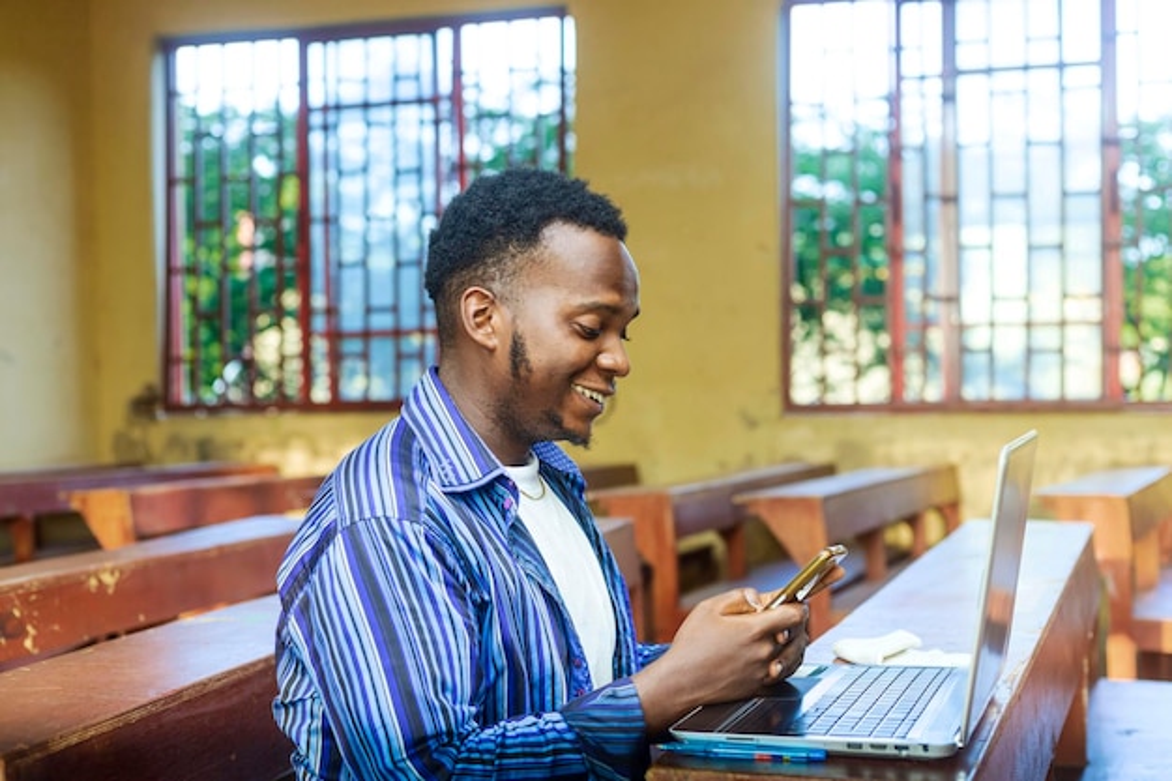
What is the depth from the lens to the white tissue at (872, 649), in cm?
182.9
